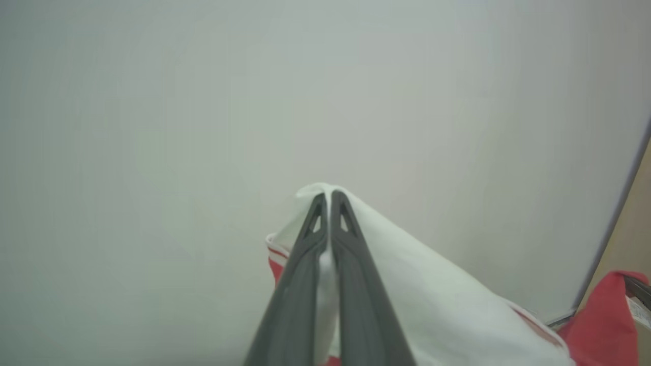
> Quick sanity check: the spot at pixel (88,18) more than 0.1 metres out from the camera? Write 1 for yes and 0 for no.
1
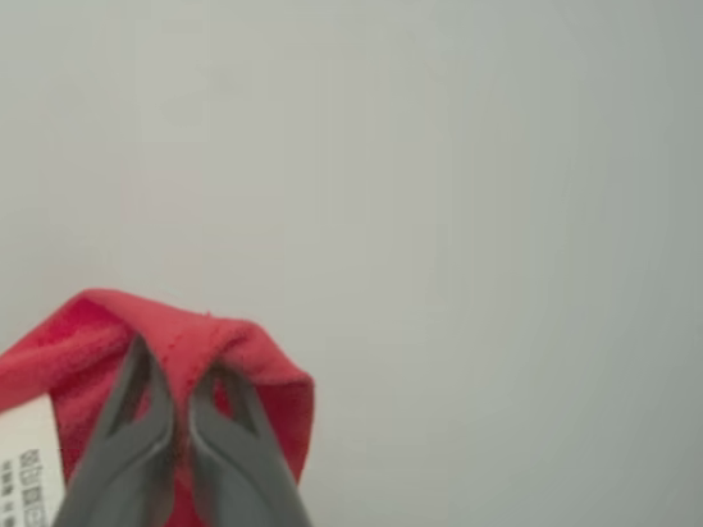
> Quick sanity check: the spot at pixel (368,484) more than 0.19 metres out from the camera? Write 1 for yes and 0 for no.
1
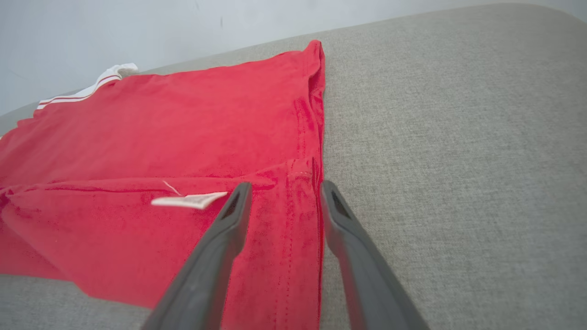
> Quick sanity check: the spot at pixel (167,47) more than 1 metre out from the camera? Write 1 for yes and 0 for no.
0
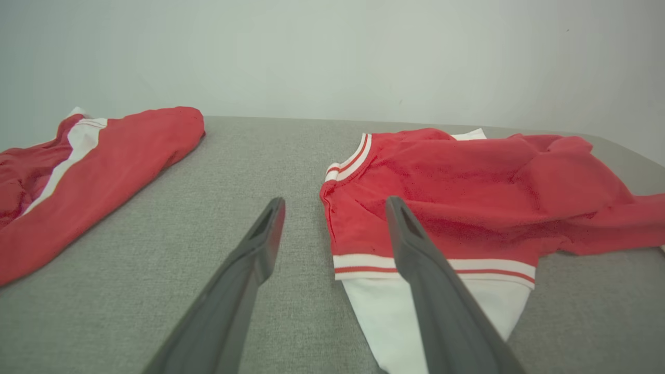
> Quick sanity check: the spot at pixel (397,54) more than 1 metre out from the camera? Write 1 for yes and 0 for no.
0
